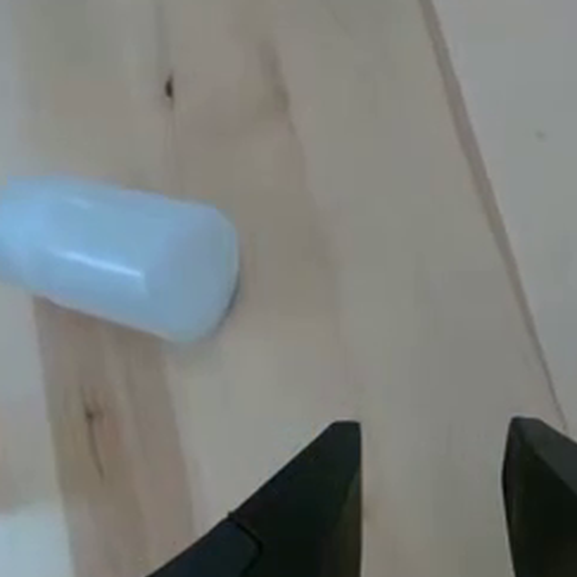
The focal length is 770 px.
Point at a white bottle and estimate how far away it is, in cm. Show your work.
Location: (124, 255)
Endpoints: (90, 311), (130, 190)
Span in pixels = √((130 - 90)² + (311 - 190)²) = 127 px
Physical span ≈ 3.1 cm
Distance from the camera = focal length · physical span / span in pixels = 770 · 3.1 / 127 = 18.8 cm
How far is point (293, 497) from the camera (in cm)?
7.9
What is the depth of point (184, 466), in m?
0.197
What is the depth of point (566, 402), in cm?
16.8
